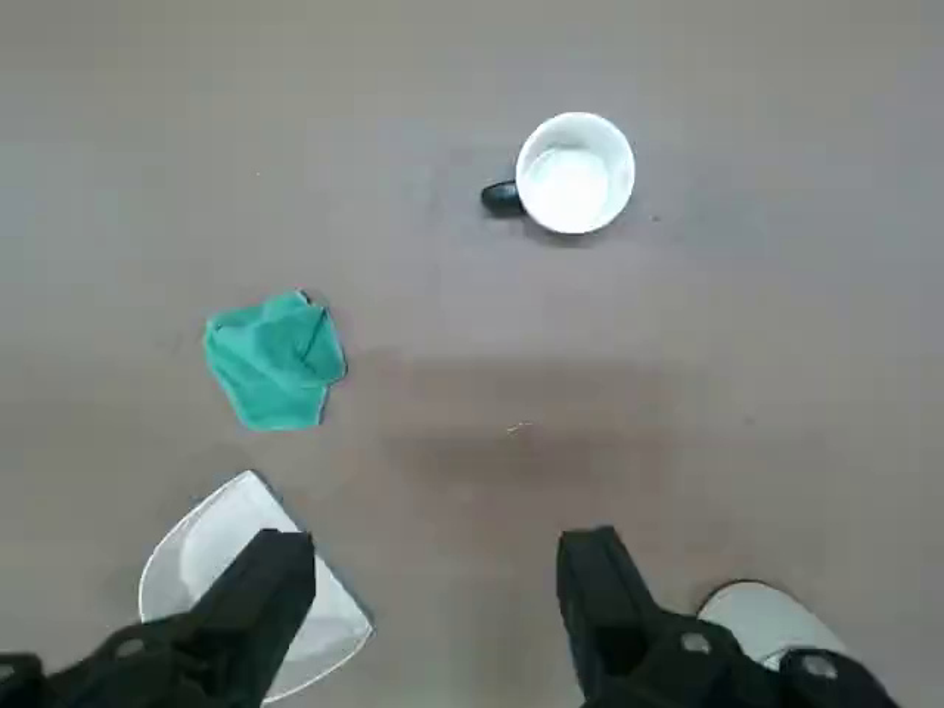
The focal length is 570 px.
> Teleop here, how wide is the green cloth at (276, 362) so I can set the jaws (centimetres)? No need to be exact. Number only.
13
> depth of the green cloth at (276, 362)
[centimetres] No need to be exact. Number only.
55
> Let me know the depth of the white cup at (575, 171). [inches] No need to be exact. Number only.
21
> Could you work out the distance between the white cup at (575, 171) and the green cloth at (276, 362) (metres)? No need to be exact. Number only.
0.33
